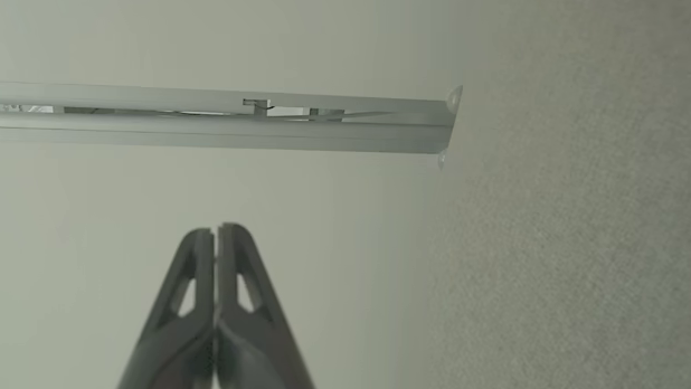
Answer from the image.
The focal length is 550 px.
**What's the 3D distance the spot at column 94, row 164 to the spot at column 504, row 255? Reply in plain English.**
Somewhere around 54.8 cm.

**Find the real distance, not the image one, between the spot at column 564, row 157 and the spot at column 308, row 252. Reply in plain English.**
Straight line: 54.3 cm.

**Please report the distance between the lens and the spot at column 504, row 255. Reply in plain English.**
30.4 cm.

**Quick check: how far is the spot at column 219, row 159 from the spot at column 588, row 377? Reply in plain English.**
Just about 54.4 cm.

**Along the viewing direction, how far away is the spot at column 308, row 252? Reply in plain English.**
77.6 cm.

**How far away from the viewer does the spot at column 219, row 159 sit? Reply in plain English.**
Somewhere near 70.3 cm.

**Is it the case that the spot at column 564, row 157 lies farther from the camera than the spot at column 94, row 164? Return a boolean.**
False

